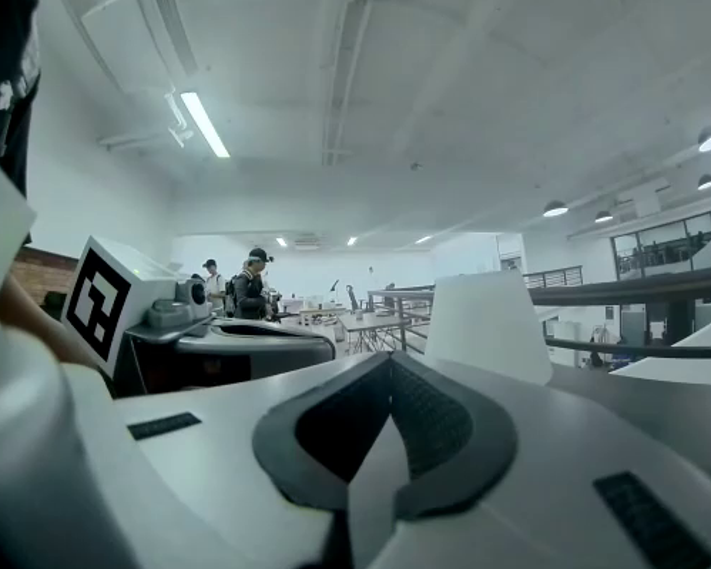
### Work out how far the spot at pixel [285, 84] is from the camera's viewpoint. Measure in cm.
184.2 centimetres.

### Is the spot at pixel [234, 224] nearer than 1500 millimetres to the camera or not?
No.

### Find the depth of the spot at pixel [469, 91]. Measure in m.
1.868 metres.

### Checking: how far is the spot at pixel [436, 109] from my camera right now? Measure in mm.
2242 millimetres.

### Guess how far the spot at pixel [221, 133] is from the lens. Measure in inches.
98.9 inches.

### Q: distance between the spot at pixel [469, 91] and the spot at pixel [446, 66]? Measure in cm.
55.0 centimetres.

